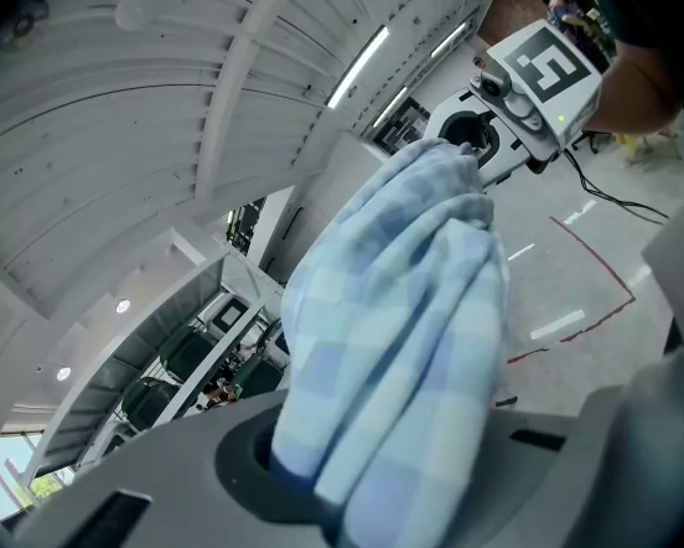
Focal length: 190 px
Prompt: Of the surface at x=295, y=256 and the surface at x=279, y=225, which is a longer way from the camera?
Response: The surface at x=295, y=256.

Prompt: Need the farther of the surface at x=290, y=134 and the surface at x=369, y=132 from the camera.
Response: The surface at x=369, y=132.

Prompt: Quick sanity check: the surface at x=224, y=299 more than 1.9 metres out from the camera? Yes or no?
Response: No.

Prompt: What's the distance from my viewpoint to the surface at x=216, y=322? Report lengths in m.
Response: About 1.03 metres.

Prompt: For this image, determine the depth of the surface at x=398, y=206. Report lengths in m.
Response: About 0.10 metres.

